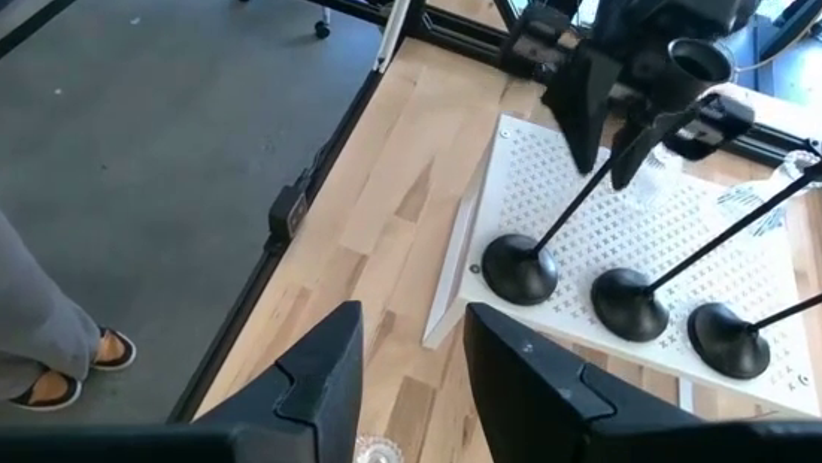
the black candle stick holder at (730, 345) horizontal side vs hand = right
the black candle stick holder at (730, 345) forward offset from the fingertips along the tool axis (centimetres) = 25
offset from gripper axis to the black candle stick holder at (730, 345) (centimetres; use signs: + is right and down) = 29, 17
